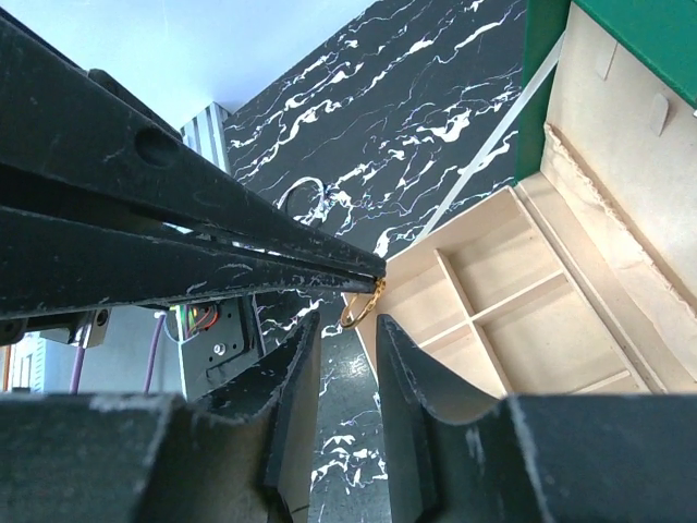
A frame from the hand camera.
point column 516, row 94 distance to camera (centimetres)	41.0
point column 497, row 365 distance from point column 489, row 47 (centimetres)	32.5
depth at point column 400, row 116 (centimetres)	47.5
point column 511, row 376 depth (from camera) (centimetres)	34.1
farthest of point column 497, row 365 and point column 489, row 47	point column 489, row 47
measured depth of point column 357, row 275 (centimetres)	13.1
